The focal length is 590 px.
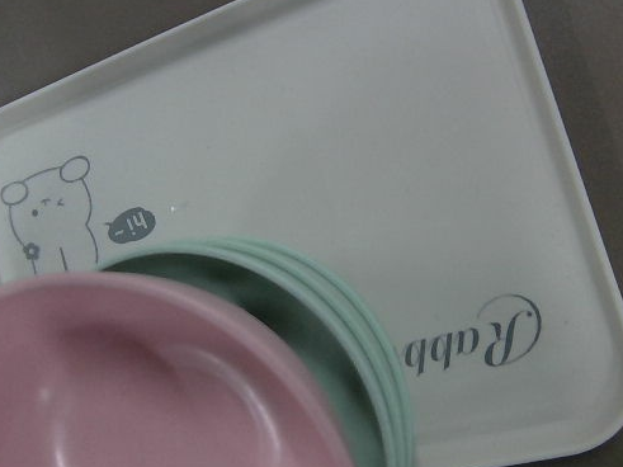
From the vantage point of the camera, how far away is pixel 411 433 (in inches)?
10.00

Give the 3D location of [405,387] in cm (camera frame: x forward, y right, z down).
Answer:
(25.3, 4.0, 6.6)

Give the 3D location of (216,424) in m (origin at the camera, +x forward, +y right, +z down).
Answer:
(0.215, -0.034, 0.069)

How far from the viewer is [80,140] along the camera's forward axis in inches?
11.85

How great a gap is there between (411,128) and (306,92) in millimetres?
51

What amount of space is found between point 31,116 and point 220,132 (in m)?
0.111

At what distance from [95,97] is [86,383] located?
0.495 ft

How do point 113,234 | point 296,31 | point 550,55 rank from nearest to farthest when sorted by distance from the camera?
point 550,55 < point 296,31 < point 113,234

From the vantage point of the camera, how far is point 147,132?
0.289m

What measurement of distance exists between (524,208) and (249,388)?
0.425ft

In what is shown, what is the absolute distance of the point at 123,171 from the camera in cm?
29.4

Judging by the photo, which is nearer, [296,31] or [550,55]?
[550,55]

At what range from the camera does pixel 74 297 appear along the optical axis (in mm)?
202

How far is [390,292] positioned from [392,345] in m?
0.023

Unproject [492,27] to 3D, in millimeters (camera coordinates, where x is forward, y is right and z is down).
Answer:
(238, 75, -85)

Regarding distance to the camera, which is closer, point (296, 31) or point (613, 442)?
point (613, 442)

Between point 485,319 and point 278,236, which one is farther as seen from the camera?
point 278,236

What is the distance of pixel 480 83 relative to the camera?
9.49 inches

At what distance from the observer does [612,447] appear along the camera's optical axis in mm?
234

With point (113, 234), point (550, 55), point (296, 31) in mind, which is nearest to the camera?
point (550, 55)

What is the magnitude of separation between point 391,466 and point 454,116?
148 mm

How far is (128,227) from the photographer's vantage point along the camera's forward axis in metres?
0.295

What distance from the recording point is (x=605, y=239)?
0.760 ft
